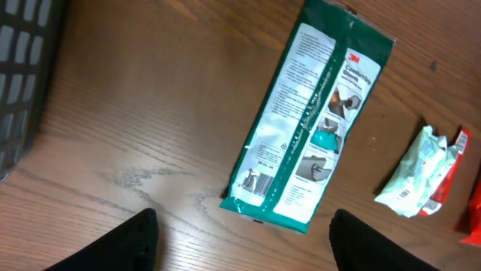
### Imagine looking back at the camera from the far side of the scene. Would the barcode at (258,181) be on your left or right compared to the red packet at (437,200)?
right

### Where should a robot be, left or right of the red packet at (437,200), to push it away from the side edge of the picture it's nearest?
right

